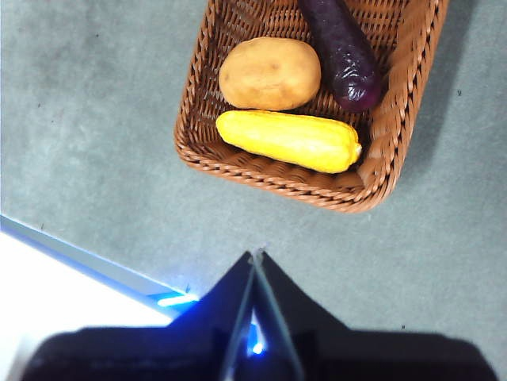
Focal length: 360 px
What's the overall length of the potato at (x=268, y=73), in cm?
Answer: 8.7
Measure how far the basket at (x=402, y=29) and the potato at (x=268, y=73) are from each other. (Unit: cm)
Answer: 12.6
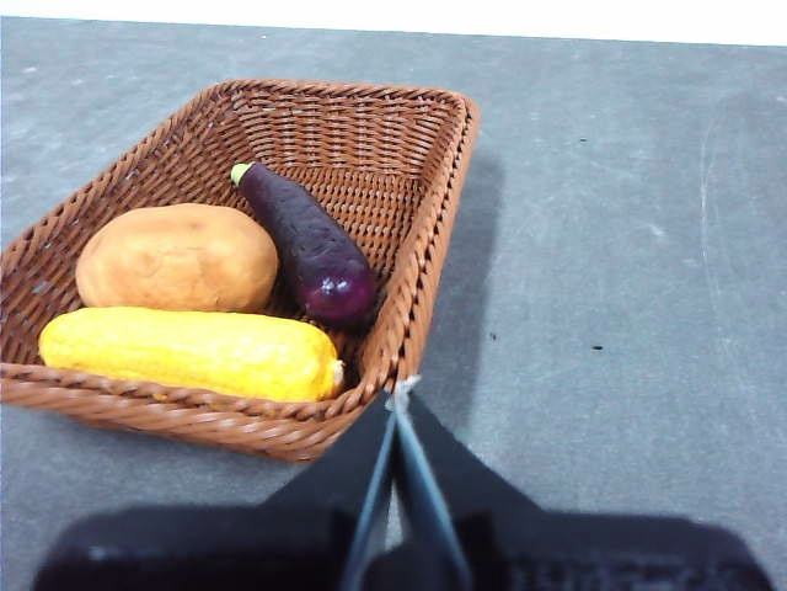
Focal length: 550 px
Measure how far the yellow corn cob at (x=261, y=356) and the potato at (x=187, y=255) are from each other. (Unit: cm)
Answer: 6.3
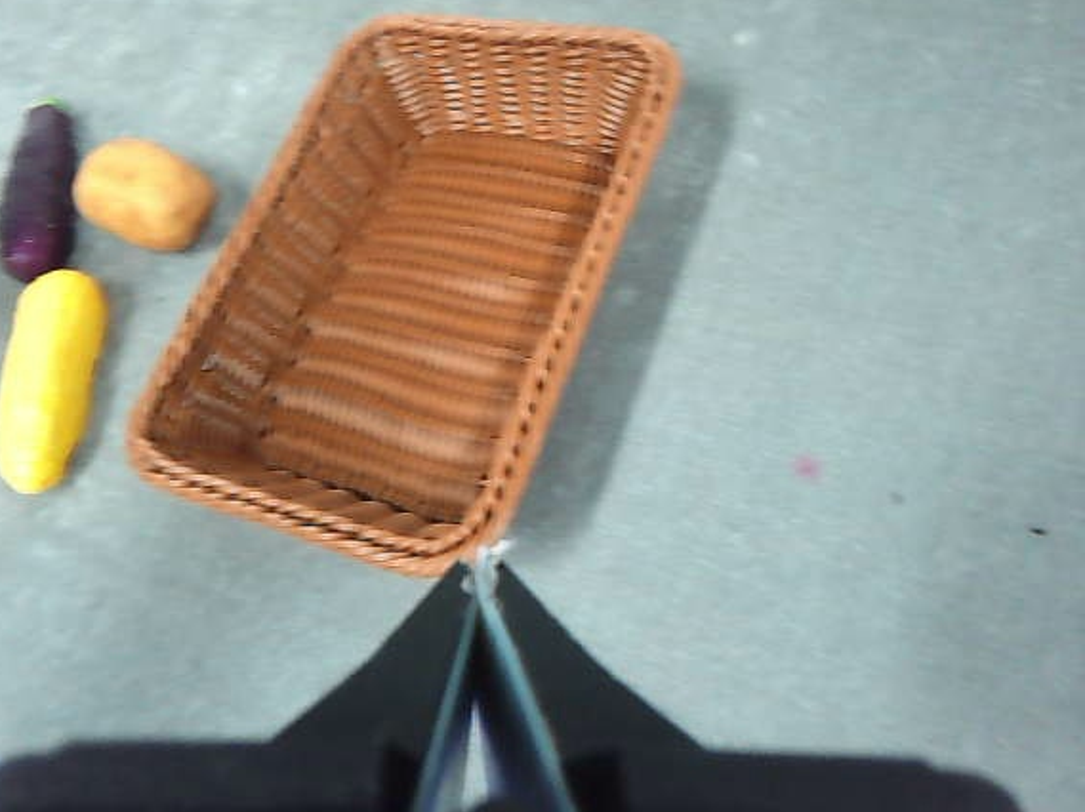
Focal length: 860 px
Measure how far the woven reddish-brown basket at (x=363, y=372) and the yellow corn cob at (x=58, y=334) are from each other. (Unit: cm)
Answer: 17.8
